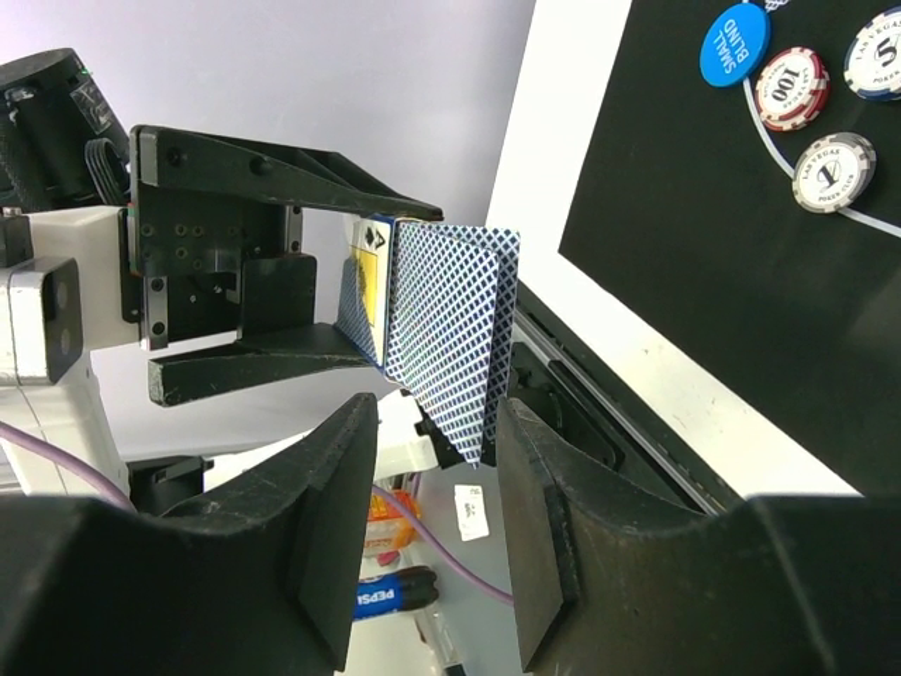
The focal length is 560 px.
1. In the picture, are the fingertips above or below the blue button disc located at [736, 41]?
below
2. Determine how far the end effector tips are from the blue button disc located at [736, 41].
about 0.353 meters
